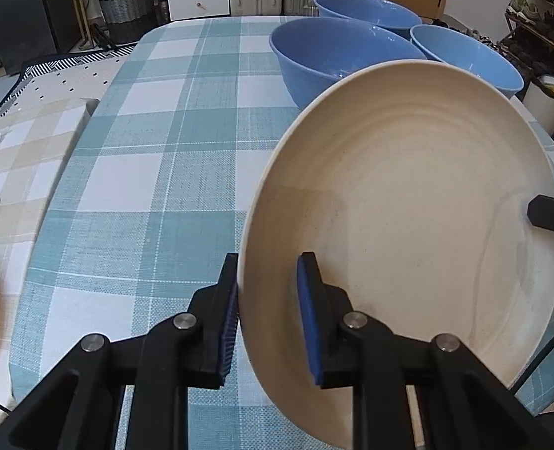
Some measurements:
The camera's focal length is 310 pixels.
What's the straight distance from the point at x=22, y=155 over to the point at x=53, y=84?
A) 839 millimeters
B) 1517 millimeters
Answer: B
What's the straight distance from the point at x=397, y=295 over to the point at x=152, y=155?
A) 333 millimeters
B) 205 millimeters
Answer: A
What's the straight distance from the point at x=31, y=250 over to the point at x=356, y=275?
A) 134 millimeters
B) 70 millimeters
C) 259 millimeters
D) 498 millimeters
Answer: D
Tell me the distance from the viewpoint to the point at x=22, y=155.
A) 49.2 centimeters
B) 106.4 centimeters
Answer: A
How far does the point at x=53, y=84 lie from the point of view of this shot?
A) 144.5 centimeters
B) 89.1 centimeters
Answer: A
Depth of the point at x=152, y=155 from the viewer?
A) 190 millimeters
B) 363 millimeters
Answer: B
